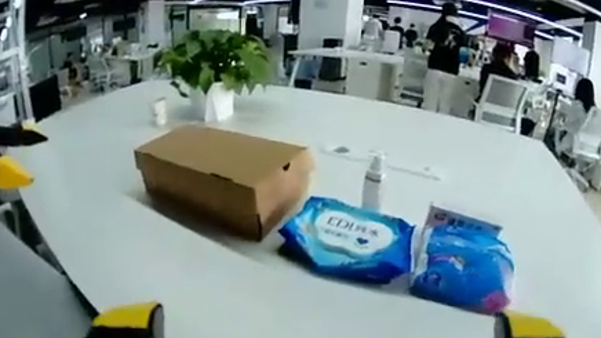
Q: When the blue wipes pack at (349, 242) is moved to the small box at (241, 180), is the motion up or down in the image?
A: up
Q: To get to the plant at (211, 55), must the blue wipes pack move right or left in the picture?
A: left
Q: With the plant as the destination, does the small box at (241, 180) travel closer to the camera or farther from the camera?
A: farther
Q: Going by the image alone, is the small box at (241, 180) on the right or the left of the blue wipes pack?
A: left
Q: When the blue wipes pack is the comparison point, does the plant sit closer to the camera or farther from it?
A: farther
Q: Which direction on screen, down or up, brings the plant to the blue wipes pack?
A: down
